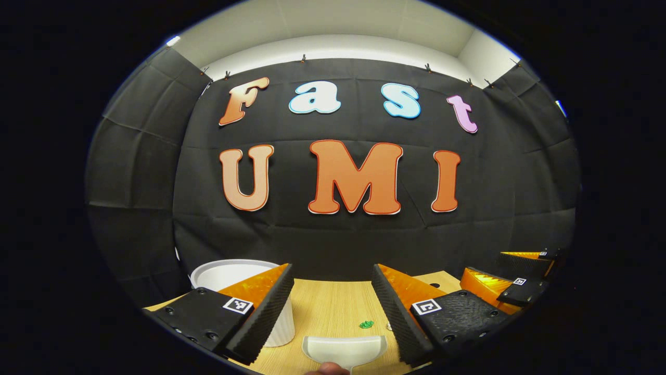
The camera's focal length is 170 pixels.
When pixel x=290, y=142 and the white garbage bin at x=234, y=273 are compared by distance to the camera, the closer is the white garbage bin at x=234, y=273.
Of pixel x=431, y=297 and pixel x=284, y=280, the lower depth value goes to pixel x=431, y=297.
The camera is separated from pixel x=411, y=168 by 61.1 cm.
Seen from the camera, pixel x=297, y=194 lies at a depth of 62.8 cm.
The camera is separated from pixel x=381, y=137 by 62.4 cm.
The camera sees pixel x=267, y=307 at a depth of 6.7 cm.
